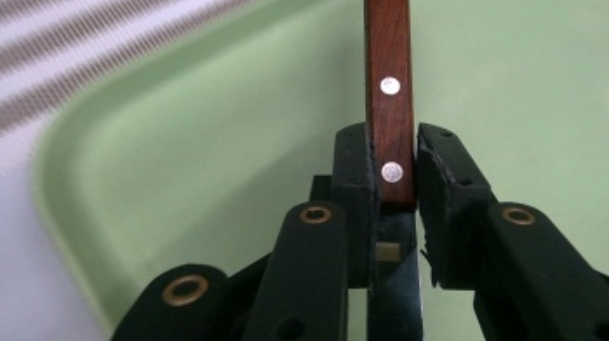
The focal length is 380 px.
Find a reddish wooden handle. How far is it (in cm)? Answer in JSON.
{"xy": [388, 103], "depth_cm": 9.6}
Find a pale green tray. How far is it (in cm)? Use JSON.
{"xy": [571, 18], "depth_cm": 19.4}
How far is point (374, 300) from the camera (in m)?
0.082
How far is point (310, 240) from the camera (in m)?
0.063
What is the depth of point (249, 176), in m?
0.132
